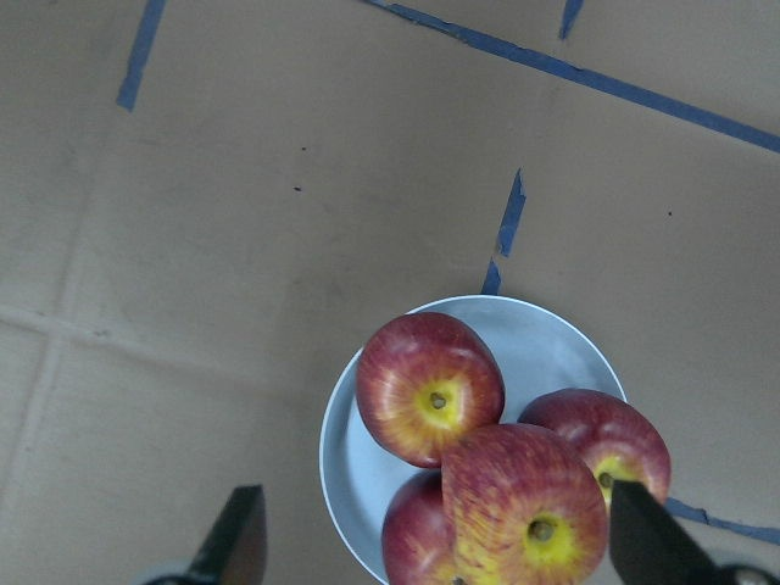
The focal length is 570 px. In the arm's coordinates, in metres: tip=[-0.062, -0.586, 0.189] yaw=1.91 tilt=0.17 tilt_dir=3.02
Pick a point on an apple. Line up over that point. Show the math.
Apple: pixel (429, 384)
Going straight down, the gripper lands at: (403, 427)
Gap right in the picture: about 0.012 m
Gap up in the picture: about 0.020 m
Picture right, in the arm's axes = (cos(yaw), sin(yaw)) = (cos(1.91), sin(1.91)) = (-0.333, 0.943)
Picture up, in the arm's axes = (-sin(yaw), cos(yaw)) = (-0.943, -0.333)
Move = gap right * picture right + gap up * picture up = 0.012 * (-0.333, 0.943) + 0.020 * (-0.943, -0.333) = (-0.023, 0.005) m
Target = tip + move = (-0.062, -0.586) + (-0.023, 0.005) = (-0.085, -0.581) m
Distance to move = sqrt((-0.023)^2 + 0.005^2) = 0.024 m
Lined up before the move (within 0.02 m)? 0.024 >= 0.02, so no
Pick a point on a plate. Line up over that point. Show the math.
Plate: pixel (542, 354)
Going straight down, the gripper lands at: (403, 427)
Gap right in the picture: about 0.088 m
Gap up in the picture: about 0.028 m
Picture right, in the arm's axes = (cos(yaw), sin(yaw)) = (cos(1.91), sin(1.91)) = (-0.333, 0.943)
Picture up, in the arm's axes = (-sin(yaw), cos(yaw)) = (-0.943, -0.333)
Move = gap right * picture right + gap up * picture up = 0.088 * (-0.333, 0.943) + 0.028 * (-0.943, -0.333) = (-0.056, 0.074) m
Target = tip + move = (-0.062, -0.586) + (-0.056, 0.074) = (-0.118, -0.512) m
Distance to move = sqrt((-0.056)^2 + 0.074^2) = 0.093 m
Lined up before the move (within 0.02 m)? 0.093 >= 0.02, so no
